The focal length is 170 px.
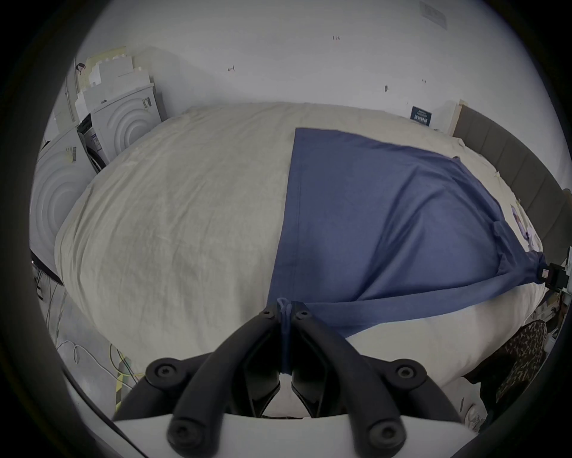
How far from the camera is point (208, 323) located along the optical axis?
131 mm

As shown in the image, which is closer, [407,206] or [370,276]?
[370,276]

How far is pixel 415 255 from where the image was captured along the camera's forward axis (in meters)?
0.162

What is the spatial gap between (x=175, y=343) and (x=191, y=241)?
0.395 ft

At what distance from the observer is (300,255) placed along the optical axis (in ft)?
0.568

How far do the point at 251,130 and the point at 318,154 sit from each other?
9.26 inches

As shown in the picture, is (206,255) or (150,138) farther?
(150,138)

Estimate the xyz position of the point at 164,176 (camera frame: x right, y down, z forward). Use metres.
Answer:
(-0.266, -0.116, 0.292)

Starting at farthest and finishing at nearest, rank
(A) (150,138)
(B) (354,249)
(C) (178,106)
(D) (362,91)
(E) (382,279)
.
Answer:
(C) (178,106), (D) (362,91), (A) (150,138), (B) (354,249), (E) (382,279)

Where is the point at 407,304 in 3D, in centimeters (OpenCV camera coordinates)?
(11.7, 7.2, 12.6)

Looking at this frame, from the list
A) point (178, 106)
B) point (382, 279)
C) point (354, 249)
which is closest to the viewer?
point (382, 279)

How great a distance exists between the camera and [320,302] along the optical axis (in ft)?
0.451

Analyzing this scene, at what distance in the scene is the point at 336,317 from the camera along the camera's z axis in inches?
5.00

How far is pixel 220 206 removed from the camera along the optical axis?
0.737 feet

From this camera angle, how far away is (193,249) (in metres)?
0.181

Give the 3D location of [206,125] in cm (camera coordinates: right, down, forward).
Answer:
(-29.8, -39.0, 50.7)

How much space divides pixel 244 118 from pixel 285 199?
19.08 inches

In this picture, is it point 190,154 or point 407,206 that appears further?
point 190,154

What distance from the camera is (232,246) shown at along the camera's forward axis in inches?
7.25

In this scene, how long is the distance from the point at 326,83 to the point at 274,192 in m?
1.004

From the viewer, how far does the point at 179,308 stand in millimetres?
138

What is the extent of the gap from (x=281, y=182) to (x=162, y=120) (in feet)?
4.540

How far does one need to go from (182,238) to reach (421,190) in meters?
0.388
